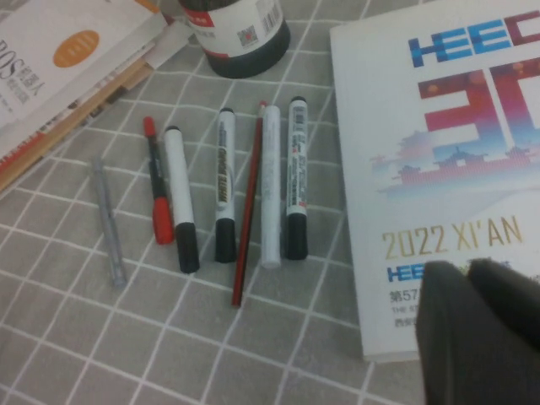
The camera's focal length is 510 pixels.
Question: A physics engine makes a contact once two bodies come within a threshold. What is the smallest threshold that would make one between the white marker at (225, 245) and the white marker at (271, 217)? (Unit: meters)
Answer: 0.02 meters

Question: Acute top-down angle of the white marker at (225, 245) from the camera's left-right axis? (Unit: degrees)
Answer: 89 degrees

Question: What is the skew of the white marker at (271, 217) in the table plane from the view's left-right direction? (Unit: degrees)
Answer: 90 degrees

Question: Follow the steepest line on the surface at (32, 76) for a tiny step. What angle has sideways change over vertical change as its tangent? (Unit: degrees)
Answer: 86 degrees

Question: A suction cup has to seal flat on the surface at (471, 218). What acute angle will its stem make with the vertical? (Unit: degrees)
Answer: 4 degrees

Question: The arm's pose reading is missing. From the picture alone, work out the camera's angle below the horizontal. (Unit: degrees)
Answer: 55 degrees

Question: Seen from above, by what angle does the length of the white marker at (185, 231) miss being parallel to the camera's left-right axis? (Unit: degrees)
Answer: 79 degrees

